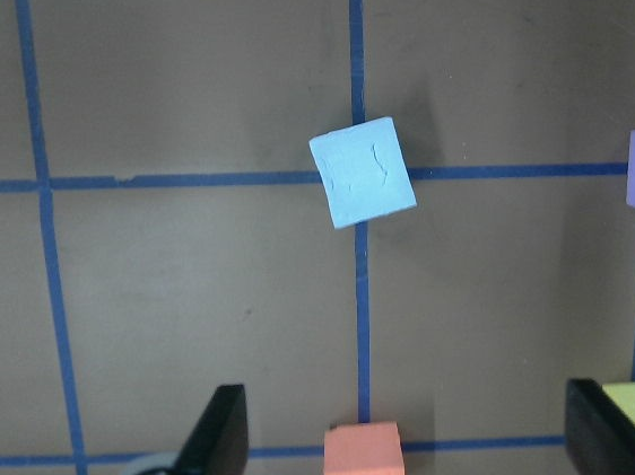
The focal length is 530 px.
the block @ x=359, y=161 breadth - 5.5cm
depth of the block @ x=359, y=161 - 34.9cm
